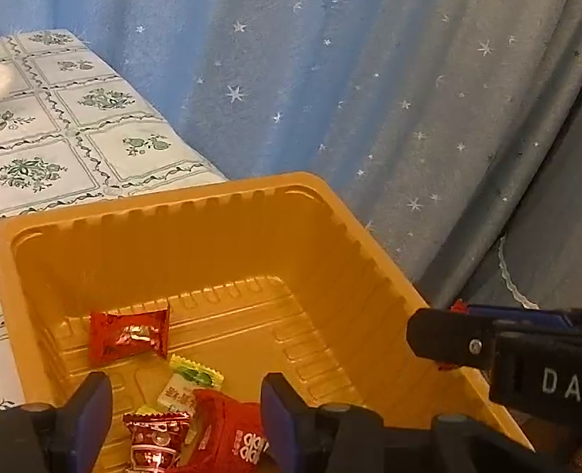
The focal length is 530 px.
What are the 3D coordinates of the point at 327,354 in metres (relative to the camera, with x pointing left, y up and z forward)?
(-0.024, -0.074, 0.332)

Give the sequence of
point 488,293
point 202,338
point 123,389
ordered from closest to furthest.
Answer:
point 123,389 → point 202,338 → point 488,293

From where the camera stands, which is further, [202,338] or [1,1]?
[1,1]

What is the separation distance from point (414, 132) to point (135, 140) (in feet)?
2.415

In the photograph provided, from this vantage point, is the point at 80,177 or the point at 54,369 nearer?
the point at 54,369

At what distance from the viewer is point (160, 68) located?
750mm

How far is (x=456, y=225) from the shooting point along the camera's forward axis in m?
1.278

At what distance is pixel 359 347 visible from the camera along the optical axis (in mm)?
317

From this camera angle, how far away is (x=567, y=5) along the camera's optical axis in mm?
873

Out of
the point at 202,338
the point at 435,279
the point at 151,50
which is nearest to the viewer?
the point at 202,338

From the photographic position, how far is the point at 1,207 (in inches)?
13.19

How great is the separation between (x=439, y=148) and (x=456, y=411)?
856 millimetres

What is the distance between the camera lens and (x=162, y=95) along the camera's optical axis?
785 millimetres

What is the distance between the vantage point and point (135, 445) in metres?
0.235

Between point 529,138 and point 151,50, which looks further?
point 529,138

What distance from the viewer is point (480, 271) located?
4.158 feet

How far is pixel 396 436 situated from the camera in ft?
0.315

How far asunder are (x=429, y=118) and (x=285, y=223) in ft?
2.493

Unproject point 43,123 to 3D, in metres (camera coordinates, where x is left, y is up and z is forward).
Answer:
(0.212, 0.101, 0.422)

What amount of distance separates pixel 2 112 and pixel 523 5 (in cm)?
87.1

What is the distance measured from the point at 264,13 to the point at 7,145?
0.464 m

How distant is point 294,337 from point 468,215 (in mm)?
1012

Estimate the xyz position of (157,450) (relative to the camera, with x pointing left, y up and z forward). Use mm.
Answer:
(61, -102, 234)
